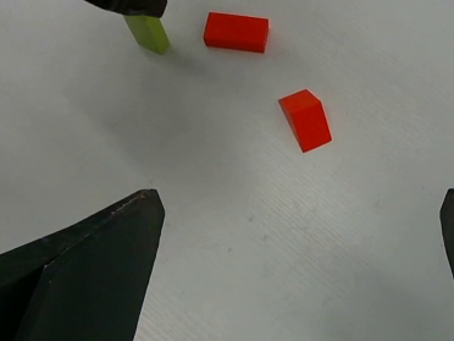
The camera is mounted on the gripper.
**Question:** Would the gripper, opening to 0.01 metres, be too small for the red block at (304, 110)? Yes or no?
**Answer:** Yes

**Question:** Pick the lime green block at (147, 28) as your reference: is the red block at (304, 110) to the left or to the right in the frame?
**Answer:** right

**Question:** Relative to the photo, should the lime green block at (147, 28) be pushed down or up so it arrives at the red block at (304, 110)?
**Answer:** down

